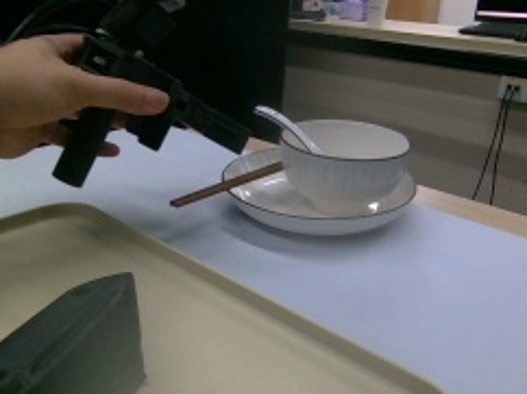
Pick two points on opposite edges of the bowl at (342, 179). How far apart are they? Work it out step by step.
Physical size ≈ 10.1 cm
Edge pixels: (284, 167), (406, 167)
Size in pixels = 406 − 284 = 122 px
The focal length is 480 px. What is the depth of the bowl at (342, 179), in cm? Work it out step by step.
Distance from the camera = focal length × physical size ÷ size in pixels = 480 × 10.1 ÷ 122 = 39.7 cm
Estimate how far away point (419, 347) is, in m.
0.285
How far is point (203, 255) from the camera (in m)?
0.368
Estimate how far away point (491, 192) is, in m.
1.555
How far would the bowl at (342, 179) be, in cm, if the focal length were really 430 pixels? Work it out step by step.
Distance from the camera = focal length × physical size ÷ size in pixels = 430 × 10.1 ÷ 122 = 35.6 cm
